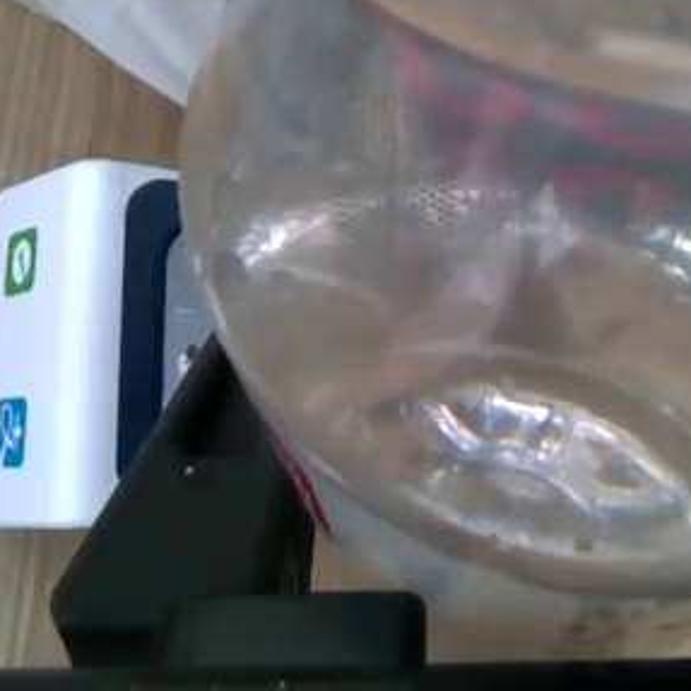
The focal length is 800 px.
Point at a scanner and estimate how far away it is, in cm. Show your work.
Pixel: (87, 343)
Opposite edges: (82, 527), (107, 159)
Size in the image = √((107 - 82)² + (527 - 159)²) = 369 px
Real size ≈ 9.2 cm
Depth = focal length × real size / size in the image = 800 × 9.2 / 369 = 19.9 cm
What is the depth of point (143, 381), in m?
0.201
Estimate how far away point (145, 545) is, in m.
0.071
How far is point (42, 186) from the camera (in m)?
0.213
